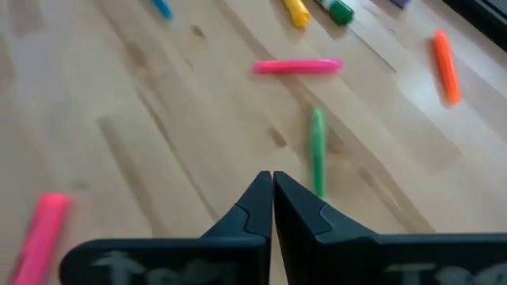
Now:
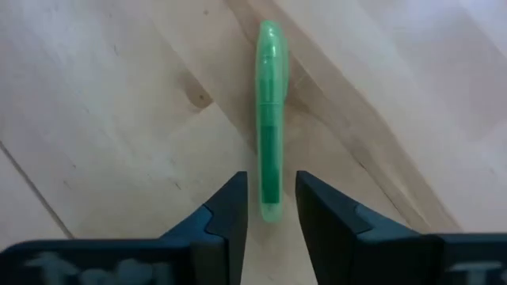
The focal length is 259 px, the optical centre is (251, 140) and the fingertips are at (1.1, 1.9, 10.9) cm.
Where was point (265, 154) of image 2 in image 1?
[317, 172]
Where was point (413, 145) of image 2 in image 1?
[397, 175]
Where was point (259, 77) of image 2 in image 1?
[313, 133]
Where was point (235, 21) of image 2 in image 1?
[298, 106]
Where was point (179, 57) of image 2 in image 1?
[269, 120]
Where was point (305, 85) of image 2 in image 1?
[336, 140]
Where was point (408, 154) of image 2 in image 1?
[394, 180]
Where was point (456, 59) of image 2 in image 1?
[418, 134]
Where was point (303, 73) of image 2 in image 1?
[335, 134]
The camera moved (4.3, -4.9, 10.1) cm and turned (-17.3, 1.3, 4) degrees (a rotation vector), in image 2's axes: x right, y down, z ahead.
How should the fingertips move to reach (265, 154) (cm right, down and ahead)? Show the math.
In image 1: (317, 172)
Lens distortion: small
With the camera's turn undone = (317, 172) rotated by (17.3, -1.3, -4) degrees = (311, 89)
Parallax in y = 89 − 154 = -65 px
Pixels from centre = 89 − 140 = -51 px
Depth = (focal length × move down − pixels from centre × move ahead) / parallax = (259 × (-4.9) − (-51) × 10.1) / (-65) = (-1269.1 − (-515.1)) / (-65) = -754 / (-65) = 11.6 cm
Right of the camera = (x − centre x) × depth / focal length = (265 − 251) × 11.6 / 259 = 0.6 cm
Down from the camera = (y − centre y) × depth / focal length = (154 − 140) × 11.6 / 259 = 0.6 cm
Offset = (right, down, depth) − fingertips = (0.6, 0.6, 11.6) − (1.1, 1.9, 10.9) = (-0.5, -1.3, 0.7) cm
Would closing now pinch that exact spot? maybe
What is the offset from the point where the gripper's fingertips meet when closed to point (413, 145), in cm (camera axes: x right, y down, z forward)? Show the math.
In image 1: (397, 175)
Lens distortion: small
With the camera's turn undone = (397, 175) rotated by (17.3, -1.3, -4) degrees = (390, 86)
Parallax in y = 86 − 145 = -59 px
Pixels from centre = 86 − 140 = -54 px
Depth = (focal length × move down − pixels from centre × move ahead) / parallax = (259 × (-4.9) − (-54) × 10.1) / (-59) = (-1269.1 − (-545.4)) / (-59) = -723.7 / (-59) = 12.3 cm
Right of the camera = (x − centre x) × depth / focal length = (413 − 251) × 12.3 / 259 = 7.7 cm
Down from the camera = (y − centre y) × depth / focal length = (145 − 140) × 12.3 / 259 = 0.2 cm
Offset = (right, down, depth) − fingertips = (7.7, 0.2, 12.3) − (1.1, 1.9, 10.9) = (6.6, -1.7, 1.4) cm
Would closing now pinch that exact spot? no
